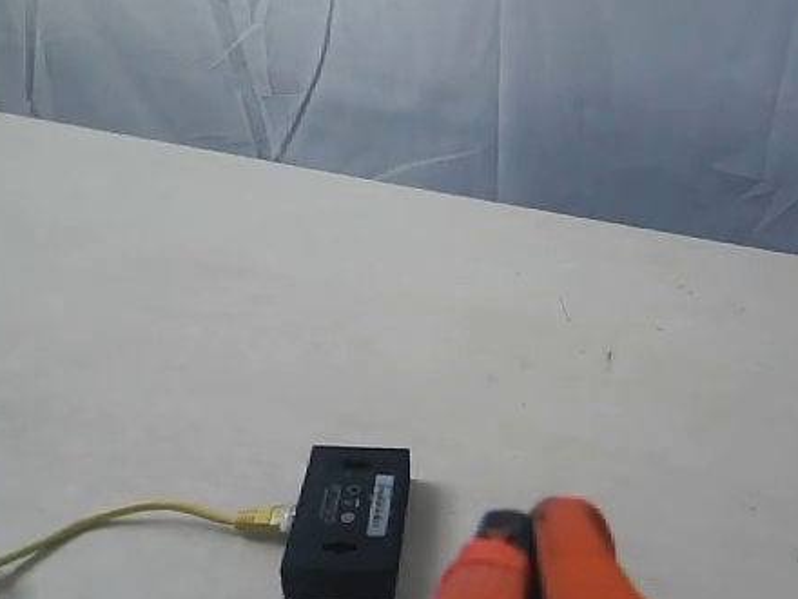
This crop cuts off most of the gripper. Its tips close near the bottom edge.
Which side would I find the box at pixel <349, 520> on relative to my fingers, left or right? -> left
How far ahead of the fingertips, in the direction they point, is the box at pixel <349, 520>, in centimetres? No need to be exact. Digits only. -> 29
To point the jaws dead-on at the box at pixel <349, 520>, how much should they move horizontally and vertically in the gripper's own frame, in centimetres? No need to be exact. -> left 9 and down 17
